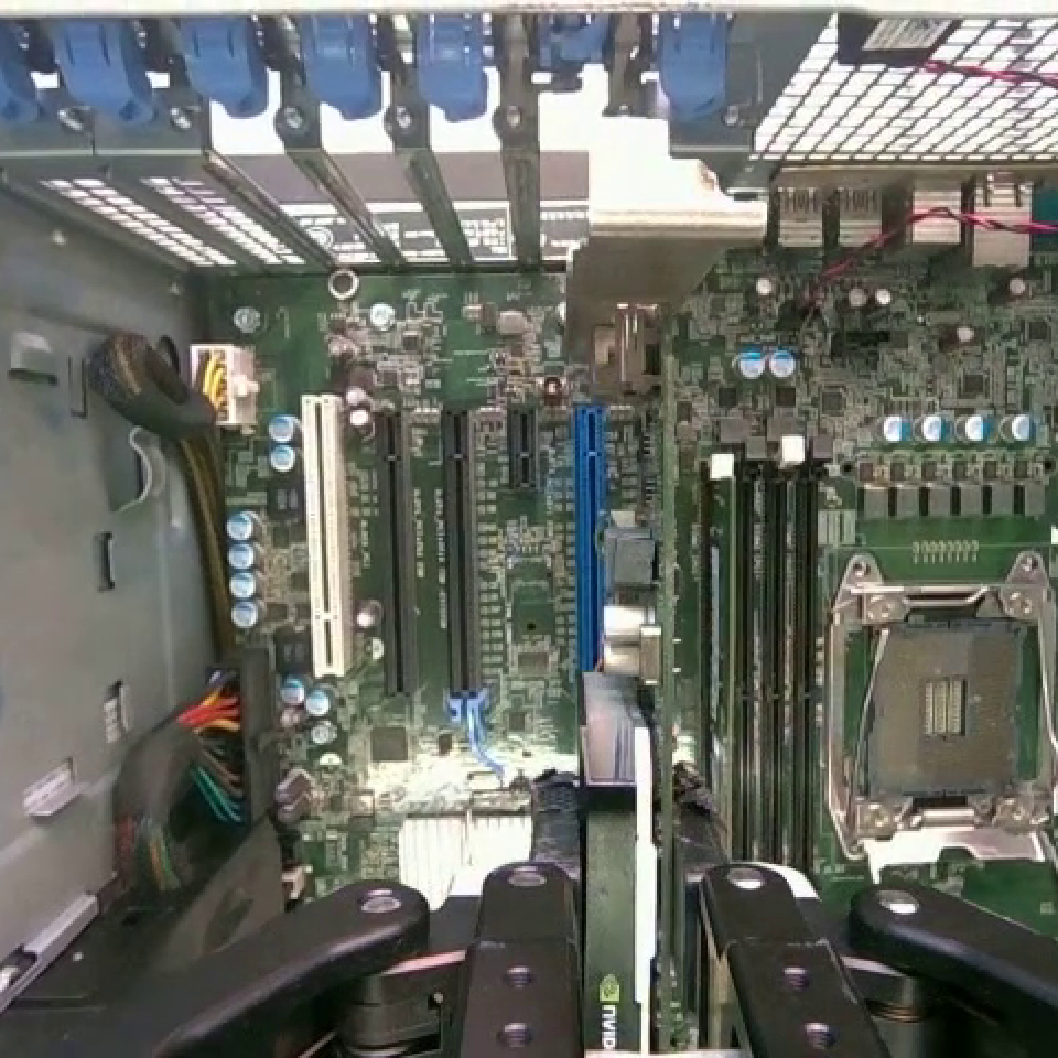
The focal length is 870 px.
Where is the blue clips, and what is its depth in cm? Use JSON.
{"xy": [340, 62], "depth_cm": 14.6}
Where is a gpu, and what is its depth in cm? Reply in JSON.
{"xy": [638, 763], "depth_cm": 13.6}
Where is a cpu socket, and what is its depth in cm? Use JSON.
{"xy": [944, 708], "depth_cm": 28.5}
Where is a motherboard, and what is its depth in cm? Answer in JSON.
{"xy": [508, 620], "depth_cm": 27.8}
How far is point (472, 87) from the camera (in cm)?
15.1
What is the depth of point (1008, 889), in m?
0.293
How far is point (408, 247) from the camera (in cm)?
24.2
